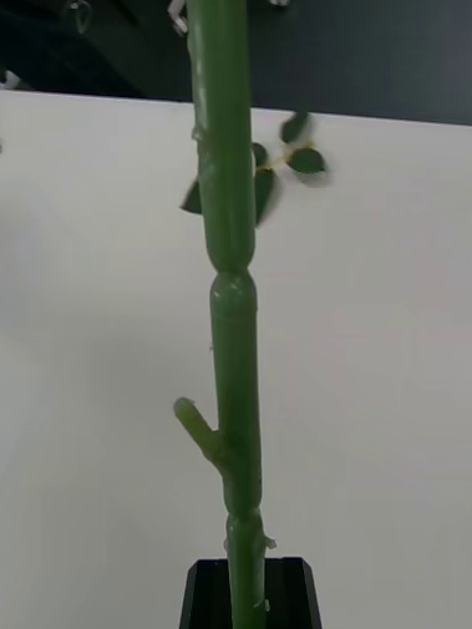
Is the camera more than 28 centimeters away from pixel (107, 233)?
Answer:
Yes.
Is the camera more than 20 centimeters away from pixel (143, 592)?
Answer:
Yes.
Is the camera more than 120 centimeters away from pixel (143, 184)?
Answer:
No.
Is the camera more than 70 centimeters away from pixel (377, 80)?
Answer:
Yes.
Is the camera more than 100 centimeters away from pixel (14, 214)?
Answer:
No.
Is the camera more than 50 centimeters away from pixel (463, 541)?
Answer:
No.
